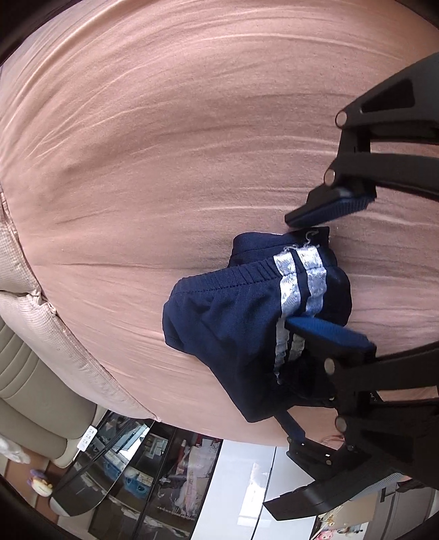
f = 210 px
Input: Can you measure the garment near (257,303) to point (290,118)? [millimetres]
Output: 103 mm.
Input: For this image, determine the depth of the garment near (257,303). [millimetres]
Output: 109 mm.
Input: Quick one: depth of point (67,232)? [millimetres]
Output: 177 mm.
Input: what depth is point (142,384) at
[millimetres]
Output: 414 mm.
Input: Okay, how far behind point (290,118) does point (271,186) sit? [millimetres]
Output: 27 mm.
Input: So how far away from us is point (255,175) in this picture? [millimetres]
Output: 114 mm.
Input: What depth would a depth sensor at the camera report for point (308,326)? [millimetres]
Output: 96 mm.
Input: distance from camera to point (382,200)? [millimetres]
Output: 102 mm.
